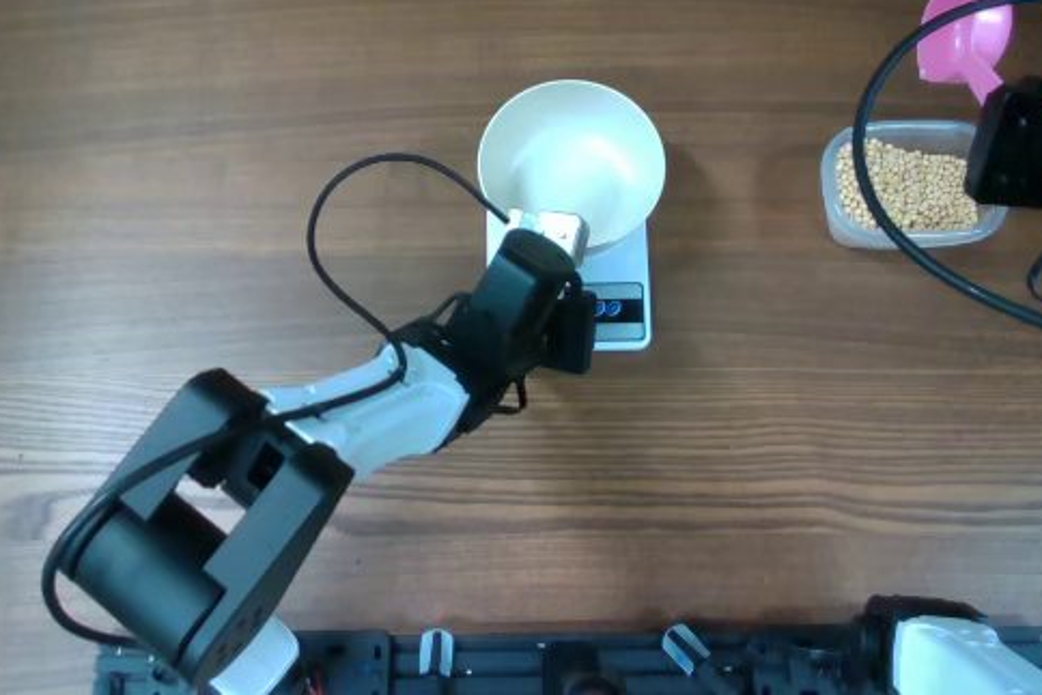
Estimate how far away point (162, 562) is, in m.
0.46
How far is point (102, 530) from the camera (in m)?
0.46
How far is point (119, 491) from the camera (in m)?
0.46
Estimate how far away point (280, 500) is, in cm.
45.5
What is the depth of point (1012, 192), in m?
0.54
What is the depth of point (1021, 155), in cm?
53.3
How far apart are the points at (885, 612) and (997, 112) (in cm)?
36.5
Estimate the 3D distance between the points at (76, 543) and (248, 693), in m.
0.24
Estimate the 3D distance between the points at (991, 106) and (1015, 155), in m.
0.03
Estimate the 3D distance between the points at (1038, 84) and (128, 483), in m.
0.52
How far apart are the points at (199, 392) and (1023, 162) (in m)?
0.45
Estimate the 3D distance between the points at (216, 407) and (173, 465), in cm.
3.3
